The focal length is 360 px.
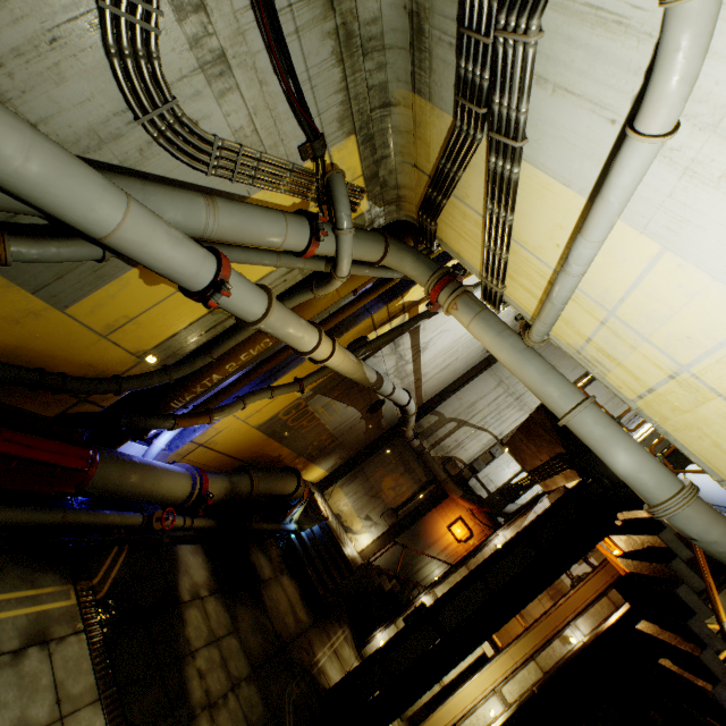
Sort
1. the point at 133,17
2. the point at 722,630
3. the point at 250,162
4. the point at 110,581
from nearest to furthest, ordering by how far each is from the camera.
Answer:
the point at 133,17, the point at 250,162, the point at 110,581, the point at 722,630

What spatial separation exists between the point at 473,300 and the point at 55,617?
698 cm

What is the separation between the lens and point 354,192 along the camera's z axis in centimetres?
577

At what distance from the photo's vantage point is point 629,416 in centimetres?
1588

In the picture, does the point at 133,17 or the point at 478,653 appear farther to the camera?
the point at 478,653

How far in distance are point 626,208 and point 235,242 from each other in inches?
161

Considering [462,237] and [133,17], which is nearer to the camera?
[133,17]

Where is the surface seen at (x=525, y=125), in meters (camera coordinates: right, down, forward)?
(1.55, -2.27, 3.46)

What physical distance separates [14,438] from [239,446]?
5805 mm

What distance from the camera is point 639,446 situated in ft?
15.6

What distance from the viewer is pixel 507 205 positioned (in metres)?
4.21

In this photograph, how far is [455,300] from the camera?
6.12 m

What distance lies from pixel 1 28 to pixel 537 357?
6.48 m

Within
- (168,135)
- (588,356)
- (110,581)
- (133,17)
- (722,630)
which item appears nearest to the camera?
(133,17)

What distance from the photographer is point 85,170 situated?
2.79m

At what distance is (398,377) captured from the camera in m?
13.0

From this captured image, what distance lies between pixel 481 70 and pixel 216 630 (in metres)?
9.01

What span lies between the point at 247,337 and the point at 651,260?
5.82 m

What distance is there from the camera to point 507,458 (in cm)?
1596

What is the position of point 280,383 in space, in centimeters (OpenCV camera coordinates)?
(-197, 50, 871)

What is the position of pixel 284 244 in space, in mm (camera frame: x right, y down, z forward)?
(-1049, -1578, 4832)

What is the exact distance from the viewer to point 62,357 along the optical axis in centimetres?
498

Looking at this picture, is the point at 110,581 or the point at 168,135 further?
the point at 110,581
